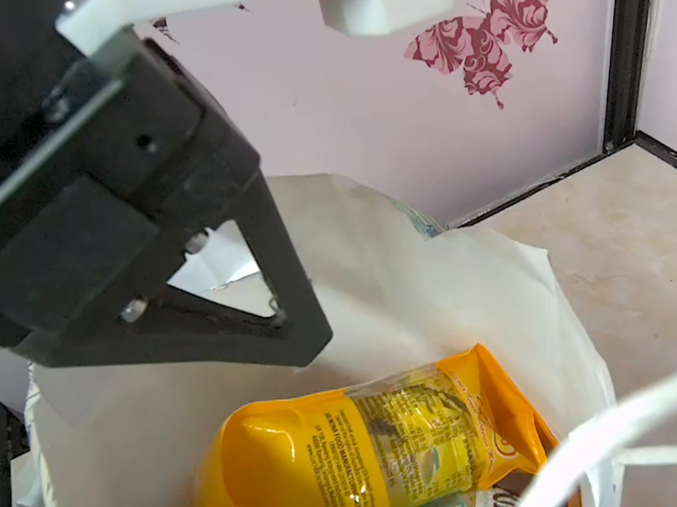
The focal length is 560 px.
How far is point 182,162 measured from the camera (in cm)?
13.0

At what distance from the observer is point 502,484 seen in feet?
0.83

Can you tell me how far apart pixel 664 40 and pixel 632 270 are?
0.932 ft

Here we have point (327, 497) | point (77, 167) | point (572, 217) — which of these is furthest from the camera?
point (572, 217)

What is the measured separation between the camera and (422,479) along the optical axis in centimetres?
24.4

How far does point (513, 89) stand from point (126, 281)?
568 millimetres

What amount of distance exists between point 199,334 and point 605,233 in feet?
1.62

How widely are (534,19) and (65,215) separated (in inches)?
22.81

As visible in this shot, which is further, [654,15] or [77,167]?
[654,15]

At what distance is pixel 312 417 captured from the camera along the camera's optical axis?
247mm

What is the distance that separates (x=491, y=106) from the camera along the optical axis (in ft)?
2.05

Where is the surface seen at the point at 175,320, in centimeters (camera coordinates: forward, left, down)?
(16.9, 4.2, 1.8)

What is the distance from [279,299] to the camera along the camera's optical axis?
17.8 cm

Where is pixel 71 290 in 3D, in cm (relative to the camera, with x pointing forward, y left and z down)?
(13.3, 5.2, 0.8)

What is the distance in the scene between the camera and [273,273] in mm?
171

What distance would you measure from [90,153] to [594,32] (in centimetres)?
64.9

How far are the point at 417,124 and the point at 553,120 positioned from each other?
19.3cm

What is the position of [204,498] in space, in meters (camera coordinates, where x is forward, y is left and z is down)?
(0.244, 0.050, 0.093)

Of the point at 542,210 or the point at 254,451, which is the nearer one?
the point at 254,451

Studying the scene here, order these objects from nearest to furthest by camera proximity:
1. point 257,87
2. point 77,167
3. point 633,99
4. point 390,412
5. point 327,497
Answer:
1. point 77,167
2. point 327,497
3. point 390,412
4. point 257,87
5. point 633,99

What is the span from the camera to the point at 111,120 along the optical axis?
11.8 centimetres

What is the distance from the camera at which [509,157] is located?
2.202ft

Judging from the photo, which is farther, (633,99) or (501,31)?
(633,99)
